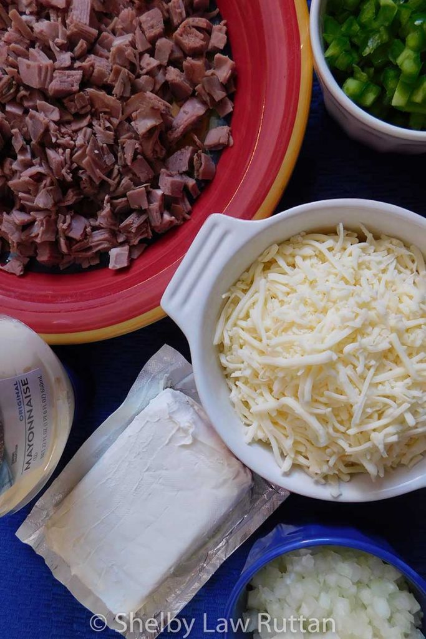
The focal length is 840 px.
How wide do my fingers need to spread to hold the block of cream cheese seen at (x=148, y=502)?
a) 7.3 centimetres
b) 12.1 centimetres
a
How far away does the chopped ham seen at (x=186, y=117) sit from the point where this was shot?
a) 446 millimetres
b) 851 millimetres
a
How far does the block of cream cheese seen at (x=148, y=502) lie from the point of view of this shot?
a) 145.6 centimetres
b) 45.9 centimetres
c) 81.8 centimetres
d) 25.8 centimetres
b
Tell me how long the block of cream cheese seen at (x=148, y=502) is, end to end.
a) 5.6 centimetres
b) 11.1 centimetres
b
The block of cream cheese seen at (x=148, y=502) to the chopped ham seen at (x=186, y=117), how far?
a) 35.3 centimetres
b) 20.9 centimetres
b
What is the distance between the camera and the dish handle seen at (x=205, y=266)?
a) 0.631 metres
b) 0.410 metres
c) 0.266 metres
b
